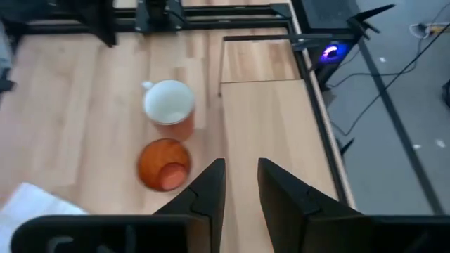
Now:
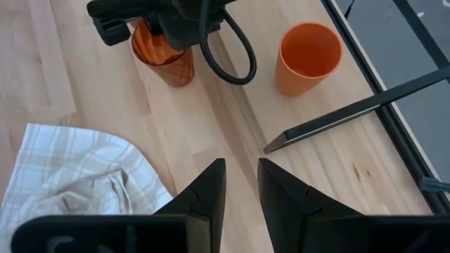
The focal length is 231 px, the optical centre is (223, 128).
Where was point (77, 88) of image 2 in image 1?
[84, 160]
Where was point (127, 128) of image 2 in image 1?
hidden
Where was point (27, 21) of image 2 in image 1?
[67, 84]
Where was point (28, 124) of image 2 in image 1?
[23, 183]
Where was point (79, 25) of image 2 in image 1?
[110, 101]
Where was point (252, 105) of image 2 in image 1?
[239, 239]
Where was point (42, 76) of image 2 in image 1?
[58, 138]
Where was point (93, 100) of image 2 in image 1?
[94, 177]
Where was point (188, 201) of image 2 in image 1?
on the gripper
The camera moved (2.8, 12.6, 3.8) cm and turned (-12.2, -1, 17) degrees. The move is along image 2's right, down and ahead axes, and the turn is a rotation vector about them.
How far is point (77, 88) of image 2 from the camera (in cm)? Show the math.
In image 1: (84, 160)
Lens distortion: small
With the camera's turn undone = (84, 160) rotated by (12.2, 1, -17) degrees = (100, 149)
Disparity in y = 149 − 88 = 61 px
Pixels from centre = 149 − 128 = 21 px
Depth = (focal length × move down − pixels from centre × move ahead) ÷ disparity = (231 × 12.6 − 21 × 3.8) ÷ 61 = (2910.6 − 79.8) ÷ 61 = 2830.8 ÷ 61 = 46.4 cm
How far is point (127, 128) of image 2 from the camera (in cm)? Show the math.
In image 1: hidden, so can't triangulate
Depth by eye ≈ 43.3 cm
